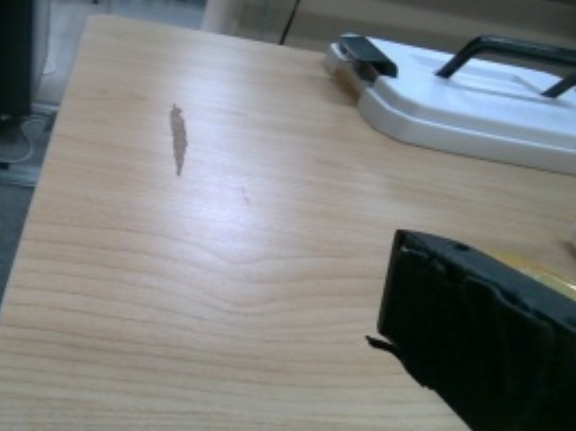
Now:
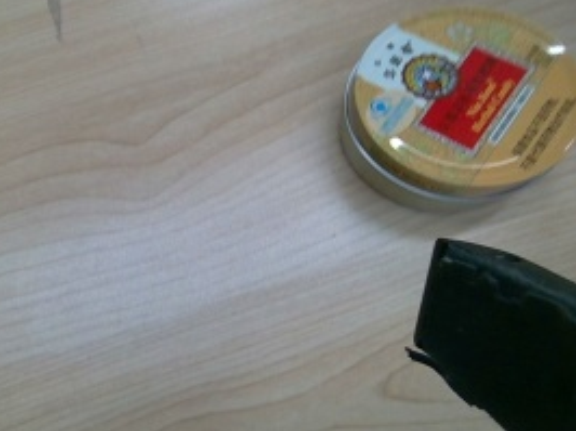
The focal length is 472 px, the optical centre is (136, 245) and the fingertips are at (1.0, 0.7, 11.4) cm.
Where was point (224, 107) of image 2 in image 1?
[316, 267]
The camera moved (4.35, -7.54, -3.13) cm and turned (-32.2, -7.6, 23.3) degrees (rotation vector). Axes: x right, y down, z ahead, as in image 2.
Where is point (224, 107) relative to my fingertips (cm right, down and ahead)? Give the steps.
Same point in image 1: (316, 267)
Lens distortion: small
Without the rotation = (316, 267) rotated by (32.2, 7.6, -23.3) degrees = (367, -142)
Disparity in y = -142 - 107 = -249 px
Pixels from centre = -142 - 245 = -387 px
Depth = (focal length * move down - pixels from centre * move ahead) / disparity = (472 * (-7.54) - (-387) * (-3.13)) / (-249) = (-3558.88 - 1211.31) / (-249) = -4770.19 / (-249) = 19.2 cm
Right of the camera = (x - centre x) * depth / focal length = (224 - 136) * 19.2 / 472 = 3.6 cm
Down from the camera = (y - centre y) * depth / focal length = (107 - 245) * 19.2 / 472 = -5.6 cm
From the fingertips = (right, down, depth) - fingertips = (3.6, -5.6, 19.2) - (1.0, 0.7, 11.4) = (2.6, -6.3, 7.8) cm
Would the fingertips close on that exact spot? no
